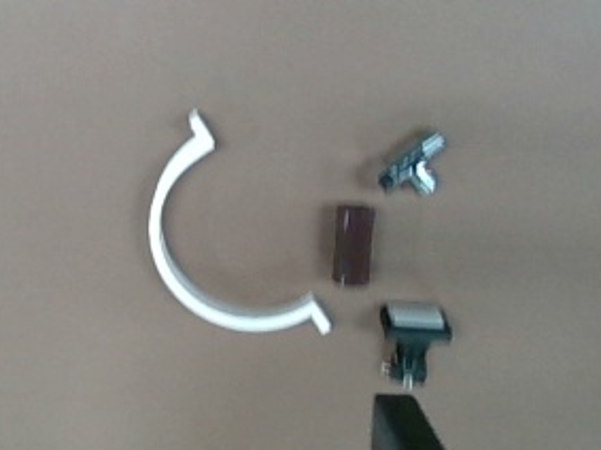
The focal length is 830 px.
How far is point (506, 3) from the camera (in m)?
0.62
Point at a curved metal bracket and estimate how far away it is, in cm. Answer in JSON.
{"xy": [247, 321], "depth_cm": 65.1}
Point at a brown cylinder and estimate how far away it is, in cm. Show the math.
Position in the image: (351, 270)
Endpoints: (350, 286), (356, 205)
Size in pixels = √((356 − 350)² + (286 − 205)²) = 81 px
Physical size ≈ 6.3 cm
Depth = focal length × physical size ÷ size in pixels = 830 × 6.3 ÷ 81 = 64.6 cm
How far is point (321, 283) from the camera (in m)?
0.66
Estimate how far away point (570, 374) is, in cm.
66.4
